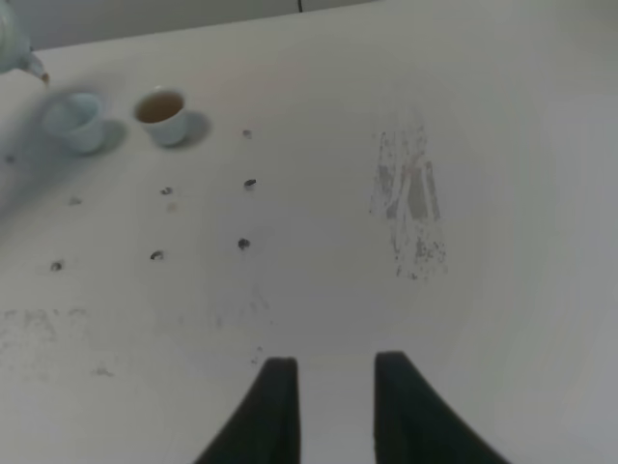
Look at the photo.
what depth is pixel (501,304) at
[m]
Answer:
0.421 m
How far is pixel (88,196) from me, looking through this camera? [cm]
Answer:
54.8 cm
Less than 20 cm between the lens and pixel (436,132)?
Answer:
no
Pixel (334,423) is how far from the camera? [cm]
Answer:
38.0 cm
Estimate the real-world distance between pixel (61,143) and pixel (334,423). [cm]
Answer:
40.9 cm
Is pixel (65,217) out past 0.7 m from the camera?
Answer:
no
